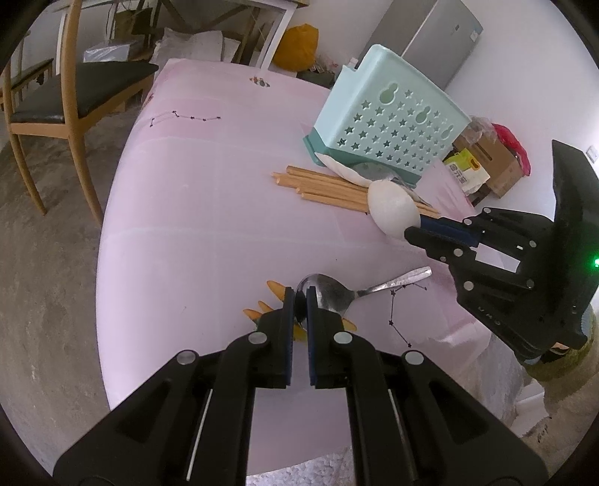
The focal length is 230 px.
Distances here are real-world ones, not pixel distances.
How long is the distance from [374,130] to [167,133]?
0.676 feet

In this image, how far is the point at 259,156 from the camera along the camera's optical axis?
202mm

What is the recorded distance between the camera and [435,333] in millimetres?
165

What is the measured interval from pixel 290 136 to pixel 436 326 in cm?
25.2

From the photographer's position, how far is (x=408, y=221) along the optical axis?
0.576ft

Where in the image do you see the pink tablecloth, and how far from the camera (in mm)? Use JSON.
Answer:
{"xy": [194, 209], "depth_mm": 142}

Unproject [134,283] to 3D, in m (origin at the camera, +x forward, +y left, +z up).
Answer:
(0.099, 0.090, -0.024)

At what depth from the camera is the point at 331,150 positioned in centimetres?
22.7

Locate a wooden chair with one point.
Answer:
[56,104]

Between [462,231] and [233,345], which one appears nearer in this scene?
[233,345]

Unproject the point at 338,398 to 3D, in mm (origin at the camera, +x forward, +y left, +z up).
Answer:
(107, -22, -92)

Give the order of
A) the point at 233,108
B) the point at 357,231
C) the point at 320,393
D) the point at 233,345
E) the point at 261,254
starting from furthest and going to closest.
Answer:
1. the point at 233,108
2. the point at 357,231
3. the point at 261,254
4. the point at 320,393
5. the point at 233,345

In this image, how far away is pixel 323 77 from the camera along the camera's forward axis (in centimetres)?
154.4

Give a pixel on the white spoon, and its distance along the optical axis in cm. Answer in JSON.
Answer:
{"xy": [391, 211], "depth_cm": 18.9}

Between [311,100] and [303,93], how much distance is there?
3.6cm

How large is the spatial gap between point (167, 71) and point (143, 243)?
37.3 centimetres

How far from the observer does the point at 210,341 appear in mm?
101

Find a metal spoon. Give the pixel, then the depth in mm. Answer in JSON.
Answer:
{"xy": [337, 295], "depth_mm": 135}

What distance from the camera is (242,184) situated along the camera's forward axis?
0.565ft

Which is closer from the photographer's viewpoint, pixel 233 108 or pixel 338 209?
pixel 338 209

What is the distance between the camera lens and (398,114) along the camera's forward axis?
0.651 ft
